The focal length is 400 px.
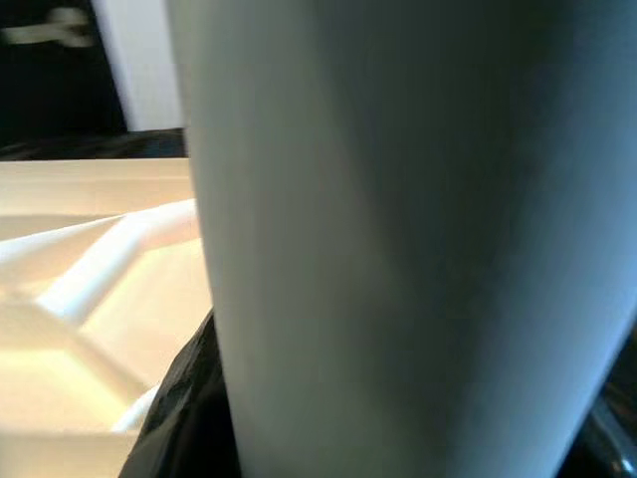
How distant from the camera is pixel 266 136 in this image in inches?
1.80

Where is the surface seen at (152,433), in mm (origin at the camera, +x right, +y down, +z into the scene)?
(-24, 29, 58)

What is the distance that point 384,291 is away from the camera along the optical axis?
0.161ft

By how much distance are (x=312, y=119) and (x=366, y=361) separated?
1.25 inches

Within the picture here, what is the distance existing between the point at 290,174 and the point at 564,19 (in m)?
0.031

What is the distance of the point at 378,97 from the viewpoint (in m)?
0.042

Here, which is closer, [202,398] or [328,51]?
[328,51]

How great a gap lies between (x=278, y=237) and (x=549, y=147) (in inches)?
1.25

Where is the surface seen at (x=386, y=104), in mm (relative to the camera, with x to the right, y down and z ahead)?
(7, -14, 42)

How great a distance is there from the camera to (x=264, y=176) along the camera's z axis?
4.7 cm

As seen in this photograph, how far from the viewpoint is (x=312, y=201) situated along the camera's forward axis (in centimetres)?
4.7

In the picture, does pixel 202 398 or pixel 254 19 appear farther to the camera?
pixel 202 398

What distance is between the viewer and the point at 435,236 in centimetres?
4.6

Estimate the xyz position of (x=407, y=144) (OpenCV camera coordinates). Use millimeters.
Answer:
(10, -10, 43)

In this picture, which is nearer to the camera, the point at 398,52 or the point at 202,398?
the point at 398,52

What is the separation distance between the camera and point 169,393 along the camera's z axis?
0.062m

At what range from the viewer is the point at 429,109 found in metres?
0.042

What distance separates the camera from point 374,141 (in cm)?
4.4

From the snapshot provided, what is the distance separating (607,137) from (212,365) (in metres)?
0.061
